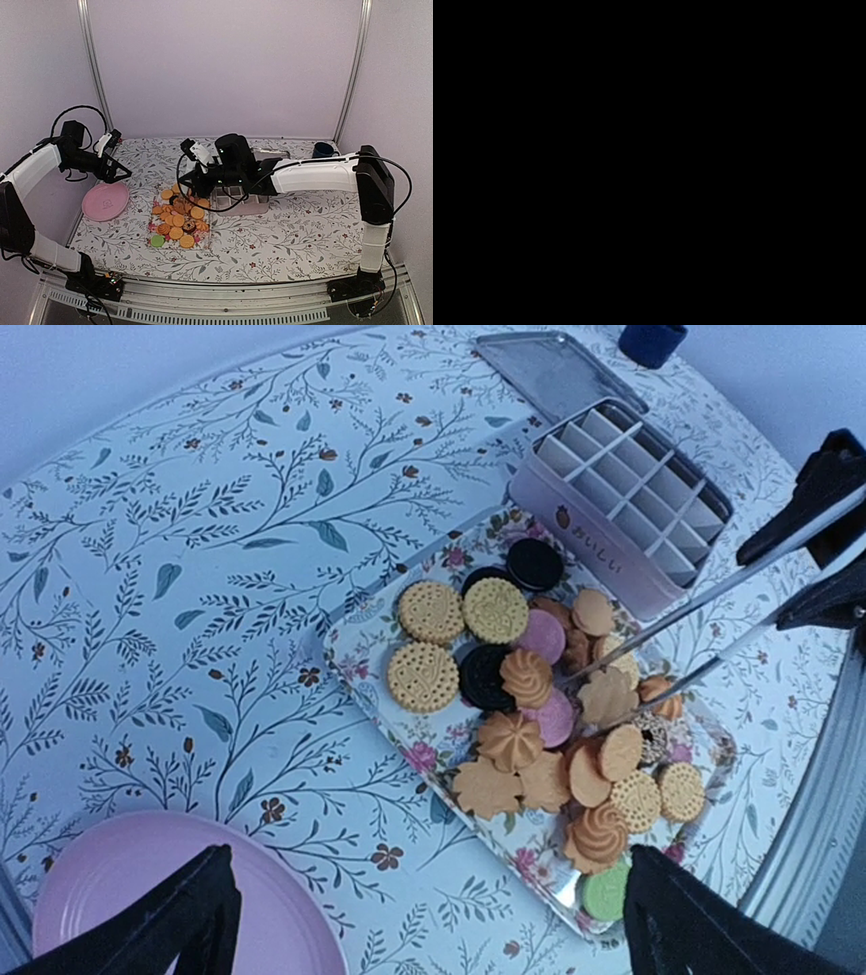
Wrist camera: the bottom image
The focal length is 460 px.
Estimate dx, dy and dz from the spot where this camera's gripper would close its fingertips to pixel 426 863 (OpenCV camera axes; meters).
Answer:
(-0.002, 0.084, 0.172)

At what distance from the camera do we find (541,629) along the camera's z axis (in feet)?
1.069

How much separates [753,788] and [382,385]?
0.532 m

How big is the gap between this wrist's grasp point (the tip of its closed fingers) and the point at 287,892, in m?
0.180

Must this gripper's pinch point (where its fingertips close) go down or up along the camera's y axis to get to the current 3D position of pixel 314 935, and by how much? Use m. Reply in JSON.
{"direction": "down", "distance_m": 0.115}

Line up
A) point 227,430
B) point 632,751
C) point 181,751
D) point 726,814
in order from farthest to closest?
1. point 227,430
2. point 726,814
3. point 632,751
4. point 181,751

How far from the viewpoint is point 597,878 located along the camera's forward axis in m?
0.269

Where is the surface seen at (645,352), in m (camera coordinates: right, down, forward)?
(0.334, -0.449, 0.560)

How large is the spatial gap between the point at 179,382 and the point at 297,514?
0.776 feet

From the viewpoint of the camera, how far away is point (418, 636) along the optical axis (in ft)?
1.020

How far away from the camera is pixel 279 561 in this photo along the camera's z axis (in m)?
0.324

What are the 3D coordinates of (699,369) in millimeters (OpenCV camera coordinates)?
(506, -513, 654)

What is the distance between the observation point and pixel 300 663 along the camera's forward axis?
29.9 centimetres

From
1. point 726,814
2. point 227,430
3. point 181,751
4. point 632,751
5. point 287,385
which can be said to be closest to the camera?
point 181,751

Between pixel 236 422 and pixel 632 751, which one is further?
pixel 236 422

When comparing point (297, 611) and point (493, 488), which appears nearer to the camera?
point (297, 611)

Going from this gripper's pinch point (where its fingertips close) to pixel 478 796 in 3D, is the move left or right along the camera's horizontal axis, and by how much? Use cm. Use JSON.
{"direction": "right", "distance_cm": 2.9}

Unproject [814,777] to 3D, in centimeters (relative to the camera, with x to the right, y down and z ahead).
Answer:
(40.4, 13.9, 35.4)

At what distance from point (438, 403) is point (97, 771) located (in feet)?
1.451

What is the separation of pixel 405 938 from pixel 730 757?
29.7cm

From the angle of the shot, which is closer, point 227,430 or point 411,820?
point 411,820

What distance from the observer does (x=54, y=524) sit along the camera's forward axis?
294 millimetres

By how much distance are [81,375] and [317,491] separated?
27.1 cm

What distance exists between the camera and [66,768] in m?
0.234

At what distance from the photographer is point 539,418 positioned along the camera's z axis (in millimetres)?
456

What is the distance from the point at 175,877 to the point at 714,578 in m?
0.509

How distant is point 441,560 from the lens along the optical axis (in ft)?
1.118
